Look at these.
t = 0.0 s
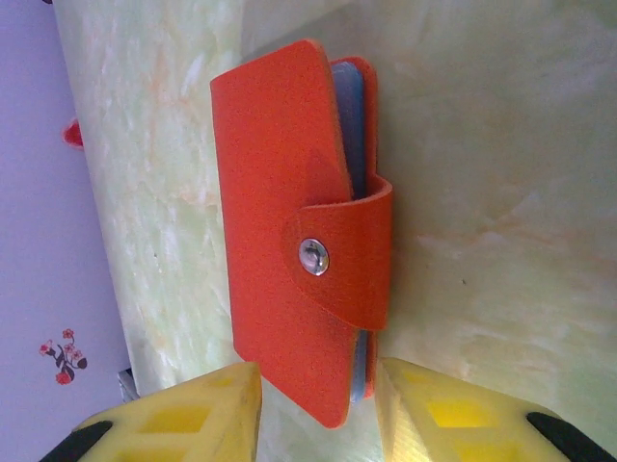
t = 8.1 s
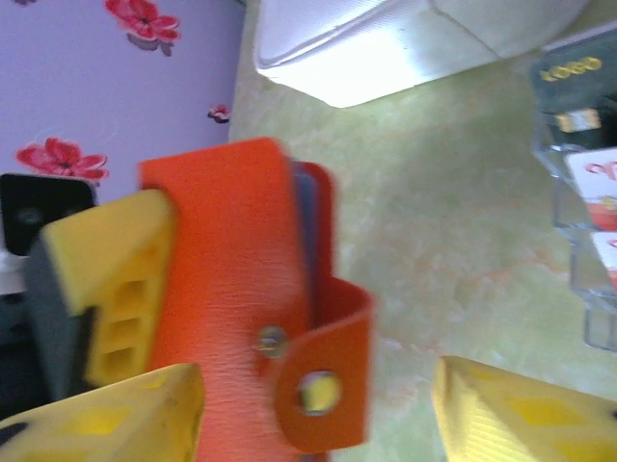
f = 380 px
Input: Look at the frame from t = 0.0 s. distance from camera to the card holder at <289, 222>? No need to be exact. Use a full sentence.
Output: Relative to the camera, the card holder at <289, 222> sits at a depth of 10 centimetres.
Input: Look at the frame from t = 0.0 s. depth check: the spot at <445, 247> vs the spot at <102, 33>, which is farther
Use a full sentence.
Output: Ranking the spot at <445, 247> and the spot at <102, 33> by depth, the farther comes out as the spot at <102, 33>.
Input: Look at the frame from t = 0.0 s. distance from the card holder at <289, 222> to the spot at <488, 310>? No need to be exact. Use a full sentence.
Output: The distance of the card holder at <289, 222> from the spot at <488, 310> is about 5 centimetres.
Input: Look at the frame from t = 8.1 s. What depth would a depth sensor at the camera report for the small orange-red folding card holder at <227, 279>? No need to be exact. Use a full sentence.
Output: The camera's distance to the small orange-red folding card holder at <227, 279> comes out to 10 centimetres.
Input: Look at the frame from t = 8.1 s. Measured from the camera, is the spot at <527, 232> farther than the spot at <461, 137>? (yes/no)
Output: No
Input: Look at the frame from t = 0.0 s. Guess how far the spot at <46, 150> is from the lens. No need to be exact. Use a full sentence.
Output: Looking through the camera, the spot at <46, 150> is about 45 centimetres away.
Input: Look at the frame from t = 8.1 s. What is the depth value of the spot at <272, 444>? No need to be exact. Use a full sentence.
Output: The range from the camera to the spot at <272, 444> is 10 centimetres.
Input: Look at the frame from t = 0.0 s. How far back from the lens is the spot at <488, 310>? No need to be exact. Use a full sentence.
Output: Seen from the camera, the spot at <488, 310> lies at a depth of 8 centimetres.
